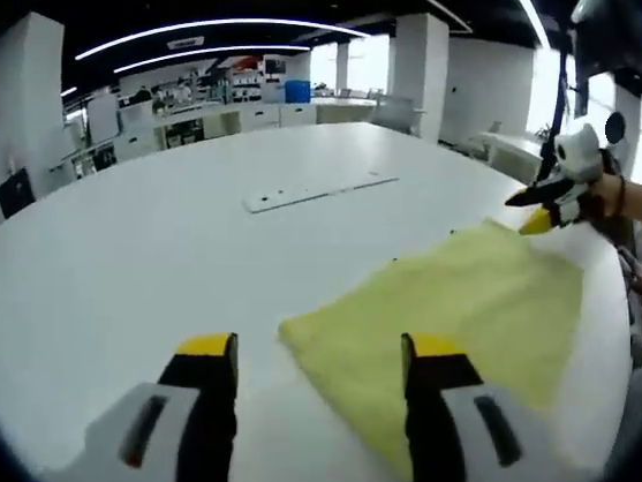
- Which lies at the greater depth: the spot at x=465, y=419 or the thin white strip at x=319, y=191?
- I think the thin white strip at x=319, y=191.
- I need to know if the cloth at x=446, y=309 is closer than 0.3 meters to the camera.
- Yep.
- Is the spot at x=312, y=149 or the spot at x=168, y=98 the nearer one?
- The nearer one is the spot at x=312, y=149.
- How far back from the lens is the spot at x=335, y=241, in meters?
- About 0.290 meters from the camera.
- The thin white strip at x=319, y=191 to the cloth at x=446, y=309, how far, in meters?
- They're about 0.273 meters apart.
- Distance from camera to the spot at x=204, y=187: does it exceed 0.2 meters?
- Yep.
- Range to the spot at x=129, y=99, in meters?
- Roughly 3.644 meters from the viewpoint.
